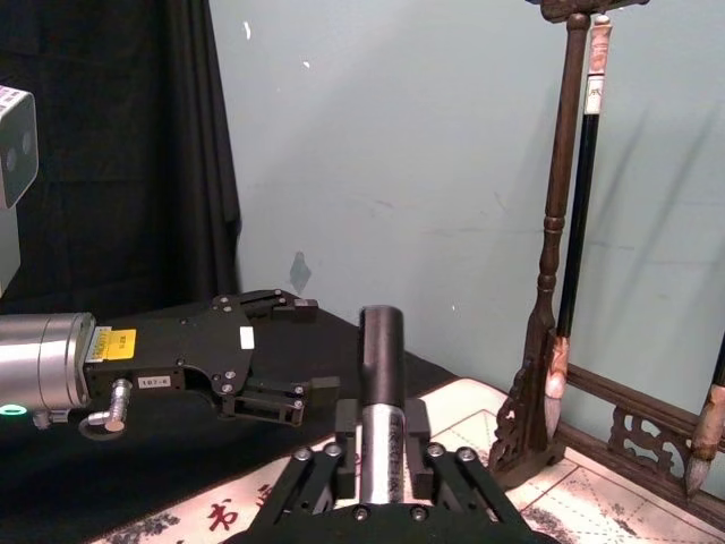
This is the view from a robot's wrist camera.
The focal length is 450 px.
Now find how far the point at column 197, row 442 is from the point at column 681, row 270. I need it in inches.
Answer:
Roughly 16.4 inches
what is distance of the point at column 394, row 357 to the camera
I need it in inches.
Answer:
Roughly 6.6 inches
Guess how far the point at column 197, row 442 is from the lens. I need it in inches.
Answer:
Roughly 15.5 inches
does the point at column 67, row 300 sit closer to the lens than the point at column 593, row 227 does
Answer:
No
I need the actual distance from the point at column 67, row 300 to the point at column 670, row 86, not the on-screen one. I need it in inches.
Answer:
Roughly 36.2 inches
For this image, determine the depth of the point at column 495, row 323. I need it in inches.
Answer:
Roughly 18.4 inches
